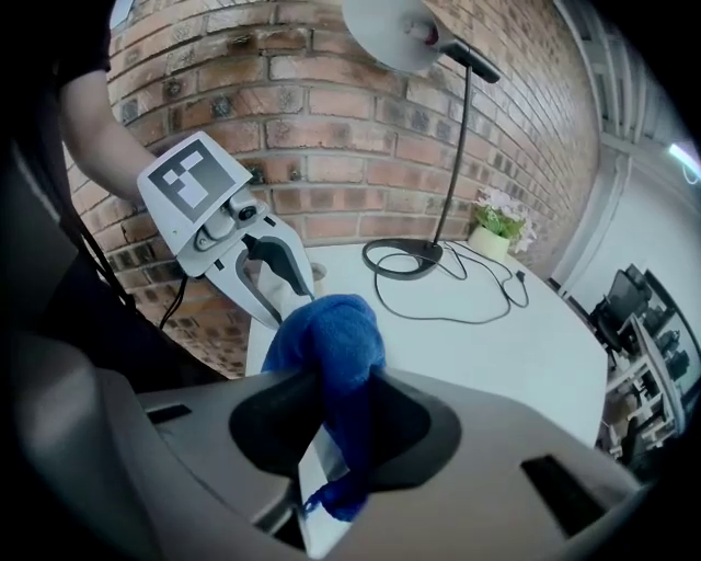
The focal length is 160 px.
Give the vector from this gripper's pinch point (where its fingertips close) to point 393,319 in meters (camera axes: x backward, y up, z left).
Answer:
(-0.120, -0.005, -0.071)

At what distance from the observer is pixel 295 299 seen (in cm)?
23.8

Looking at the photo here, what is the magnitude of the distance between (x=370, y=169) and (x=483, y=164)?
0.366 m

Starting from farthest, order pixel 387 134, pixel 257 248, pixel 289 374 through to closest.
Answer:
pixel 387 134 → pixel 257 248 → pixel 289 374

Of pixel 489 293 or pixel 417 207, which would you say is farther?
pixel 417 207

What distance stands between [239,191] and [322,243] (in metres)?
0.258

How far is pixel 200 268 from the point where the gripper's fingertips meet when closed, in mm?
137

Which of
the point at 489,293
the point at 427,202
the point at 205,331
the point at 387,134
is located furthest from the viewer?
the point at 205,331

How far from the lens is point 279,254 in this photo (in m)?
0.187

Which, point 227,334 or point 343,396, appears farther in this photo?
point 227,334

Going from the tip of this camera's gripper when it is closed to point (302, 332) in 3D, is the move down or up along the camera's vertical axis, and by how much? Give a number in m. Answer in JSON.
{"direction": "up", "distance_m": 0.019}

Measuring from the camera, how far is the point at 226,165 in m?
0.103

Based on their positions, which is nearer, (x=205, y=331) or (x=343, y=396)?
(x=343, y=396)

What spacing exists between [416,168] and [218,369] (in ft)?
3.342

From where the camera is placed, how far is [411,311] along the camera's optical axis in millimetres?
239

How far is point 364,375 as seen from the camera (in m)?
0.090

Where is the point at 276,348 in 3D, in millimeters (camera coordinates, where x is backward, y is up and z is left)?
(-106, -49, 51)

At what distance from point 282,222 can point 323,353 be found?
14.8cm

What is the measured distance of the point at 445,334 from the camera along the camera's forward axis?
0.209 metres

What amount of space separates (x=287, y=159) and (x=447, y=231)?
0.476m

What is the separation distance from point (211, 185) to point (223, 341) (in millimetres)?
572

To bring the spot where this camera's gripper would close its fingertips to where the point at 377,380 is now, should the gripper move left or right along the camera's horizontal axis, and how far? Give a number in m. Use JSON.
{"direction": "right", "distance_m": 0.023}

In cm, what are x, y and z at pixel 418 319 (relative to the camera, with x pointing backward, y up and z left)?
(-22.8, -6.0, -10.3)

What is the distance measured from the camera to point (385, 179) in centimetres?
31.8

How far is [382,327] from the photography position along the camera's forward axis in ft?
0.704

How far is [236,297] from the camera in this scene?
5.42 inches

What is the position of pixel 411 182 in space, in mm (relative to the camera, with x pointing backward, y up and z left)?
(-336, 222, -144)
